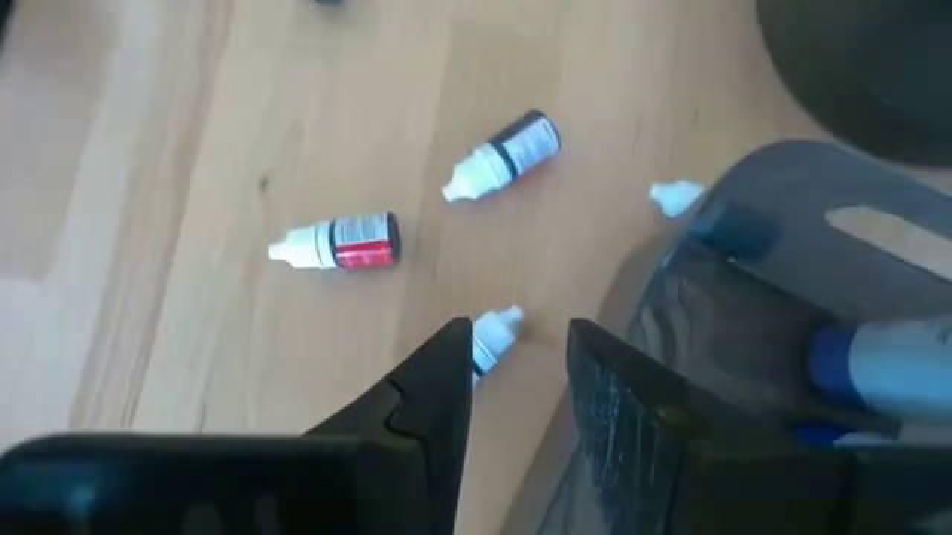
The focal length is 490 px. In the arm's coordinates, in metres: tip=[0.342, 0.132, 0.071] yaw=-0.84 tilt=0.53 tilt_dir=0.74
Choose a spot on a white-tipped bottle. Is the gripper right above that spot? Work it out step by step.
White-tipped bottle: at (496, 330)
Where the gripper would land: (505, 350)
Gap right in the image ≈ -0.003 m
Gap up in the image ≈ 0.007 m
Image right, in the arm's axes = (cos(yaw), sin(yaw)) = (cos(-0.84), sin(-0.84)) = (0.667, -0.745)
Image up, in the arm's axes = (-sin(yaw), cos(yaw)) = (0.745, 0.667)
Move = gap right * image right + gap up * image up = -0.003 * (0.667, -0.745) + 0.007 * (0.745, 0.667) = (0.003, 0.007) m
Goal = tip + move = (0.342, 0.132) + (0.003, 0.007) = (0.345, 0.139) m
Distance to move = sqrt(0.003^2 + 0.007^2) = 0.008 m
Lined up (within 0.02 m)? 0.008 < 0.02, so yes
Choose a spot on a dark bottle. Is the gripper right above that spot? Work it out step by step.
Dark bottle: at (506, 152)
Where the gripper would land: (505, 350)
Gap right in the image ≈ 0.000 m
Gap up in the image ≈ 0.072 m
Image right, in the arm's axes = (cos(yaw), sin(yaw)) = (cos(-0.84), sin(-0.84)) = (0.667, -0.745)
Image up, in the arm's axes = (-sin(yaw), cos(yaw)) = (0.745, 0.667)
Move = gap right * image right + gap up * image up = 0.000 * (0.667, -0.745) + 0.072 * (0.745, 0.667) = (0.054, 0.048) m
Goal = tip + move = (0.342, 0.132) + (0.054, 0.048) = (0.396, 0.180) m
Distance to move = sqrt(0.054^2 + 0.048^2) = 0.072 m
Lined up (within 0.02 m)? 0.072 >= 0.02, so no
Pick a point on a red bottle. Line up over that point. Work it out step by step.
Red bottle: at (341, 242)
Where the gripper would land: (505, 350)
Gap right in the image ≈ -0.059 m
Gap up in the image ≈ 0.038 m
Image right, in the arm's axes = (cos(yaw), sin(yaw)) = (cos(-0.84), sin(-0.84)) = (0.667, -0.745)
Image up, in the arm's axes = (-sin(yaw), cos(yaw)) = (0.745, 0.667)
Move = gap right * image right + gap up * image up = -0.059 * (0.667, -0.745) + 0.038 * (0.745, 0.667) = (-0.011, 0.069) m
Goal = tip + move = (0.342, 0.132) + (-0.011, 0.069) = (0.331, 0.201) m
Distance to move = sqrt((-0.011)^2 + 0.069^2) = 0.070 m
Lined up already (within 0.02 m)? 0.070 >= 0.02, so no
